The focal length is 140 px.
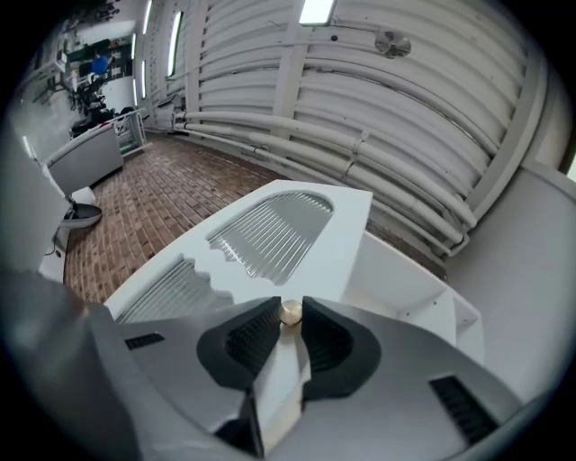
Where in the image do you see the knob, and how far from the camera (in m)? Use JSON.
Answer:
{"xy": [290, 313], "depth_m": 0.104}

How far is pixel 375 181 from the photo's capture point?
755 millimetres

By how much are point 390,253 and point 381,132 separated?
3.527 ft

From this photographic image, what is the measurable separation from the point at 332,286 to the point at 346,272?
2.5 cm

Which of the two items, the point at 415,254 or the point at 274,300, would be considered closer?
the point at 274,300

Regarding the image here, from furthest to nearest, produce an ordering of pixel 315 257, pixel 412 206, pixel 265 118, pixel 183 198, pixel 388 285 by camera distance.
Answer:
pixel 265 118
pixel 183 198
pixel 412 206
pixel 388 285
pixel 315 257

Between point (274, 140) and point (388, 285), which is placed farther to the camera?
point (274, 140)

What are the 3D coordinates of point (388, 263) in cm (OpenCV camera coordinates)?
(29.2, 9.7, 35.6)

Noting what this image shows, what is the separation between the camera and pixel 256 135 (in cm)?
102.4

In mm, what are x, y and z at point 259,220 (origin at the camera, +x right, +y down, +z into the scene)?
(-67, -24, 277)

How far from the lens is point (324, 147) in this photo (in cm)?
114.1

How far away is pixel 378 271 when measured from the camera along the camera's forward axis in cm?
38.8

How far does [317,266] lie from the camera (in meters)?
0.155

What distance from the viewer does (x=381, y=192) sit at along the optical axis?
778 mm

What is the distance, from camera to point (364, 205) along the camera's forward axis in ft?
0.817

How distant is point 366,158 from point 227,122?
1766 mm

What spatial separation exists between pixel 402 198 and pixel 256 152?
4.018 ft

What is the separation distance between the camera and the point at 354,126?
91.3cm
